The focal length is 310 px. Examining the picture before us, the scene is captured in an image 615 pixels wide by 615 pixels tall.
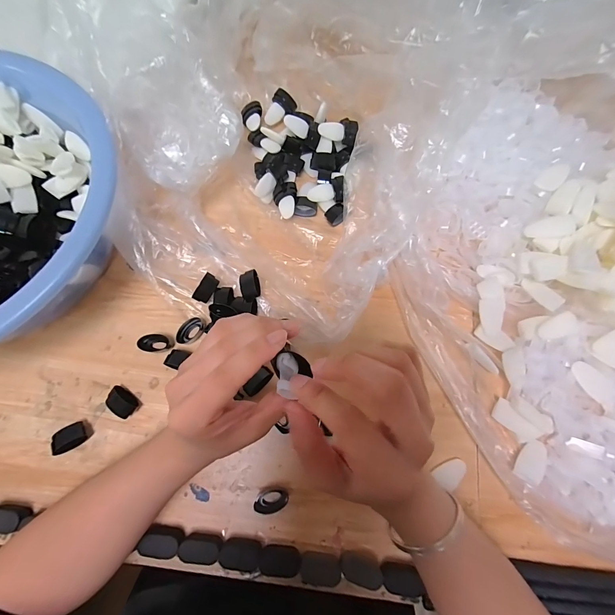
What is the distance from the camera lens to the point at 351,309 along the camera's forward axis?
340mm

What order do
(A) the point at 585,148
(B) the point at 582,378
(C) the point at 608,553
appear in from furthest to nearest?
(A) the point at 585,148 → (B) the point at 582,378 → (C) the point at 608,553

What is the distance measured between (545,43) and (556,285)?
27.7 cm

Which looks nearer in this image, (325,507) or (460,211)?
(325,507)

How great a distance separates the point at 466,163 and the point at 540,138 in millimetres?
103

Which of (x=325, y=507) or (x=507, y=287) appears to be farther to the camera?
(x=507, y=287)

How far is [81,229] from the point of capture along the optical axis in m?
0.28

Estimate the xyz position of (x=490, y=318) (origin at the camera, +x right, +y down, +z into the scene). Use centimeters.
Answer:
(20.2, 1.2, 34.4)

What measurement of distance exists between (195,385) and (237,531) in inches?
8.31

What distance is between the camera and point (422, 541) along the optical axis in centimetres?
21.8

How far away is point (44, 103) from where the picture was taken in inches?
13.74

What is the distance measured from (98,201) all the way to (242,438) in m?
0.25

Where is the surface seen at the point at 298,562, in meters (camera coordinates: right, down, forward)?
(-0.008, 0.236, 0.289)

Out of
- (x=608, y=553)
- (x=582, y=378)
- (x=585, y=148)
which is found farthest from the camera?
(x=585, y=148)

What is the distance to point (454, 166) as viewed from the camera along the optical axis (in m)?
0.39

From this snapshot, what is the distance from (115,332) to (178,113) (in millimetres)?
260

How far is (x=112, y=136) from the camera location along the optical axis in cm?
30.7

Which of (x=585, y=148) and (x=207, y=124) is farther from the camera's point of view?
(x=585, y=148)

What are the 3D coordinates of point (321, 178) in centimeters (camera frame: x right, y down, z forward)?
(1.8, -16.7, 40.3)

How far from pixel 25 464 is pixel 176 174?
343mm

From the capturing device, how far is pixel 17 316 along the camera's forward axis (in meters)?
0.26

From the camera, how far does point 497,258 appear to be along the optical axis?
1.202ft

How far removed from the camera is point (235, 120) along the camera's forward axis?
348 mm
